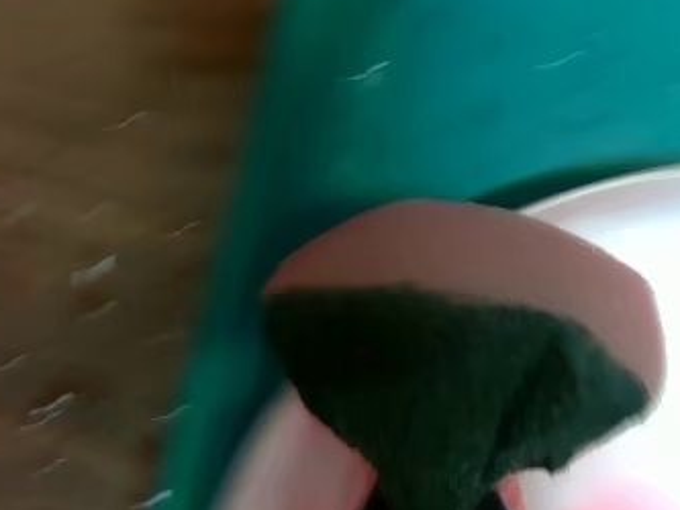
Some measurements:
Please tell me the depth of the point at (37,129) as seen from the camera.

Maybe 5.3 in.

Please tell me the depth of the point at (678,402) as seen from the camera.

Maybe 4.9 in.

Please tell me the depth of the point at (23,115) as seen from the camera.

Maybe 5.3 in.

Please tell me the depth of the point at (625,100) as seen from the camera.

Maybe 4.6 in.

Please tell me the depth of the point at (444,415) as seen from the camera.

Maybe 2.9 in.

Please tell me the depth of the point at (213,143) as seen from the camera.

Maybe 5.2 in.

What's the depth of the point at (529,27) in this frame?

Its depth is about 4.6 in.

